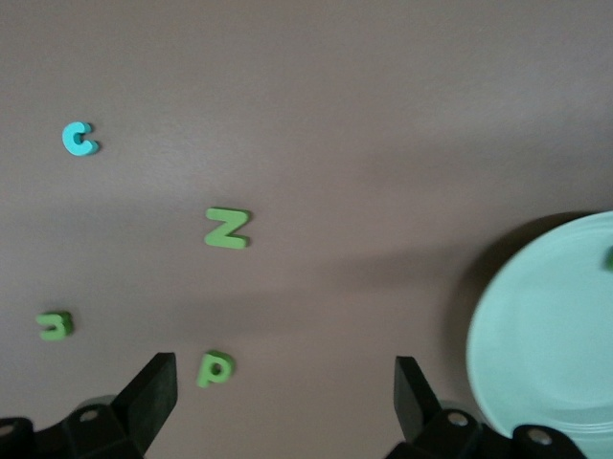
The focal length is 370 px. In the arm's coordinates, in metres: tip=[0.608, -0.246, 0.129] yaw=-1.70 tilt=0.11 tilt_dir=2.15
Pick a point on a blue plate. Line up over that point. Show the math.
Blue plate: at (539, 349)
Going straight down, the gripper lands at: (310, 285)
Error right in the image ≈ 0.178 m
Error up in the image ≈ -0.050 m
Image right, in the arm's axes = (cos(yaw), sin(yaw)) = (cos(-1.70), sin(-1.70)) = (-0.129, -0.992)
Image up, in the arm's axes = (-sin(yaw), cos(yaw)) = (0.992, -0.129)
Move = error right * image right + error up * image up = 0.178 * (-0.129, -0.992) + (-0.050) * (0.992, -0.129) = (-0.073, -0.170) m
Target = tip + move = (0.608, -0.246) + (-0.073, -0.170) = (0.535, -0.416) m
Length of the move = sqrt((-0.073)^2 + (-0.170)^2) = 0.185 m
Lined up already (within 0.02 m)? 0.185 >= 0.02, so no
